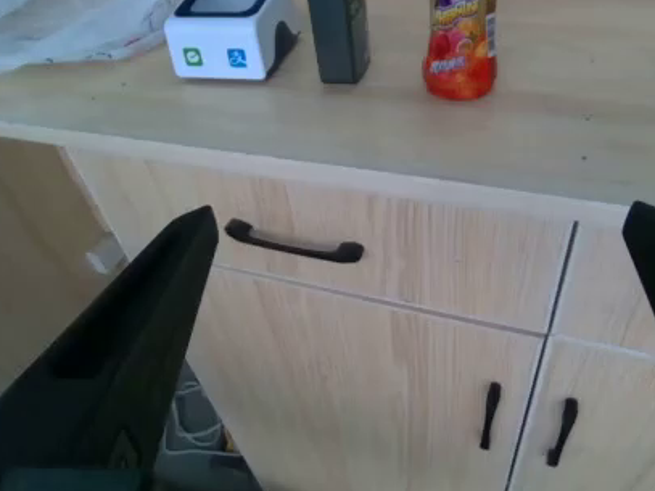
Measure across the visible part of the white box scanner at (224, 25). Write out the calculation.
True size ≈ 13.2 cm
Edges: (164, 25), (300, 25)
Size in pixels = 300 - 164 = 136 px
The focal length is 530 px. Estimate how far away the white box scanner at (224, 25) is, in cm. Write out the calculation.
Distance from the camera = focal length × true size / size in pixels = 530 × 13.2 / 136 = 51.4 cm
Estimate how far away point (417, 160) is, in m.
0.396
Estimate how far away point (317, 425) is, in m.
0.759
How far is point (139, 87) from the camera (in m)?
0.520
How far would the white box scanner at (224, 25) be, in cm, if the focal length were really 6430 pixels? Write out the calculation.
Distance from the camera = focal length × true size / size in pixels = 6430 × 13.2 / 136 = 624.1 cm
